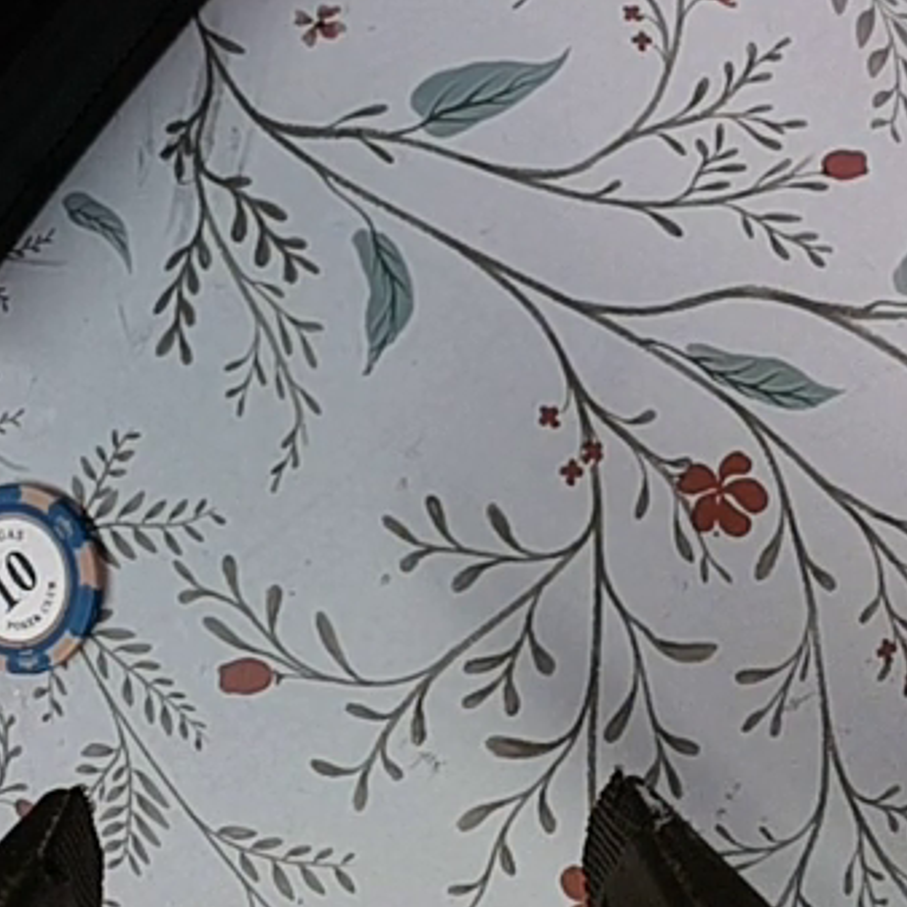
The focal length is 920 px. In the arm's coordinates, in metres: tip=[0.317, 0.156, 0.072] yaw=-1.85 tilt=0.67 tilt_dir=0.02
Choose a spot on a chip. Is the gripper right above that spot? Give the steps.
Chip: pixel (20, 559)
Going straight down, the gripper lands at: (428, 723)
Error right in the picture ≈ -0.083 m
Error up in the picture ≈ 0.030 m
Picture right, in the arm's axes = (cos(yaw), sin(yaw)) = (cos(-1.85), sin(-1.85)) = (-0.276, -0.961)
Picture up, in the arm's axes = (-sin(yaw), cos(yaw)) = (0.961, -0.276)
Move = error right * picture right + error up * picture up = -0.083 * (-0.276, -0.961) + 0.030 * (0.961, -0.276) = (0.052, 0.071) m
New position = tip + move = (0.317, 0.156) + (0.052, 0.071) = (0.369, 0.227) m
Length of the move = sqrt(0.052^2 + 0.071^2) = 0.088 m
Lined up (within 0.02 m)? 0.088 >= 0.02, so no
